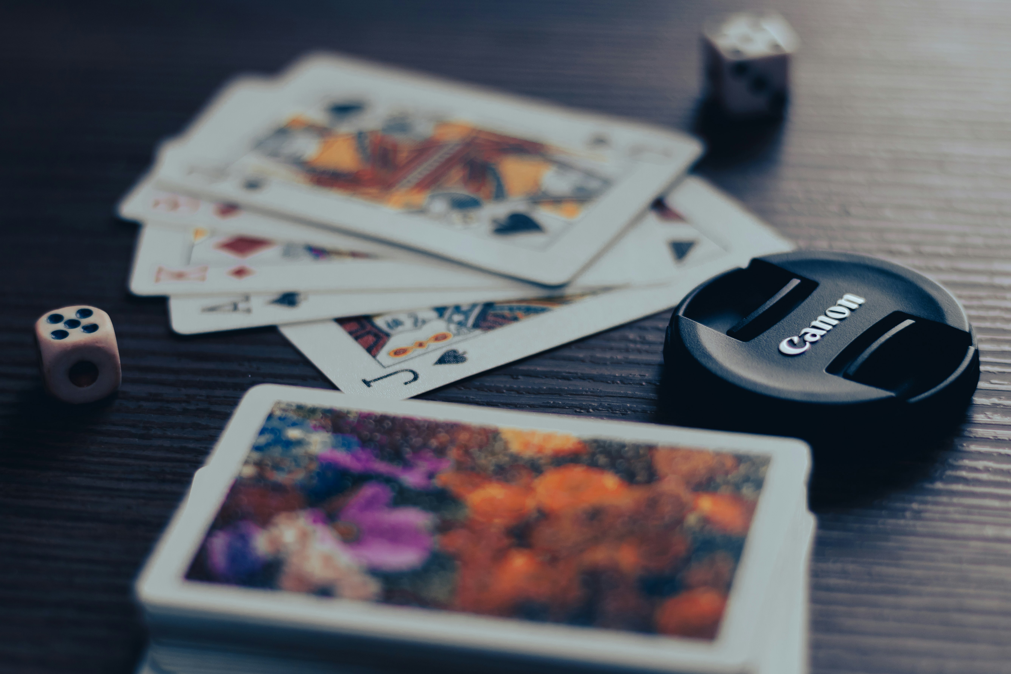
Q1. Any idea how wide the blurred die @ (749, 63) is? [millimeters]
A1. 17

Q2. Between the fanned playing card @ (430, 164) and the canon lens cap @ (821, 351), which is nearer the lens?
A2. canon lens cap

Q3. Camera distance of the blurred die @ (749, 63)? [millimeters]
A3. 280

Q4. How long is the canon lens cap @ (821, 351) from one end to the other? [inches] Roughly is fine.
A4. 2

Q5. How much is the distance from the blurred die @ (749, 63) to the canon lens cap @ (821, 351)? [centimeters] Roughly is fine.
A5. 9

